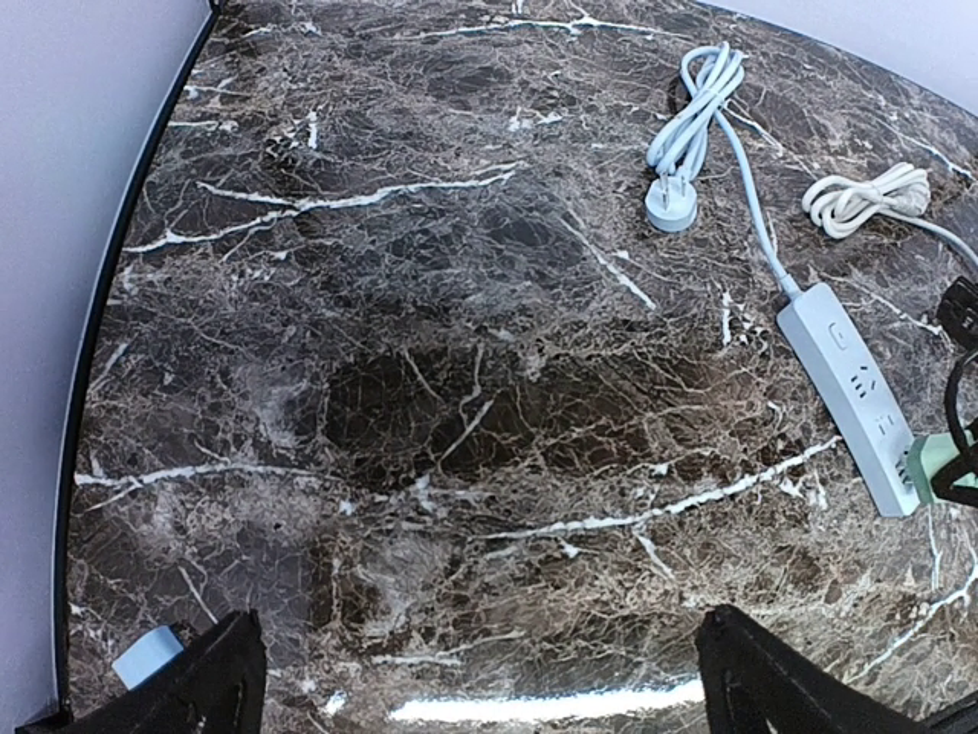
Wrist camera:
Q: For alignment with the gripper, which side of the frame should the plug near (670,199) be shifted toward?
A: left
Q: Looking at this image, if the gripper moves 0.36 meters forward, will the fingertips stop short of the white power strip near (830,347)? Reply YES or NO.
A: NO
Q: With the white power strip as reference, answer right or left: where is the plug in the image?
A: left
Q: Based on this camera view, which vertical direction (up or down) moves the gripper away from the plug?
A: down
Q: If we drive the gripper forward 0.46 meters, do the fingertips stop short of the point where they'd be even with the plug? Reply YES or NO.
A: NO
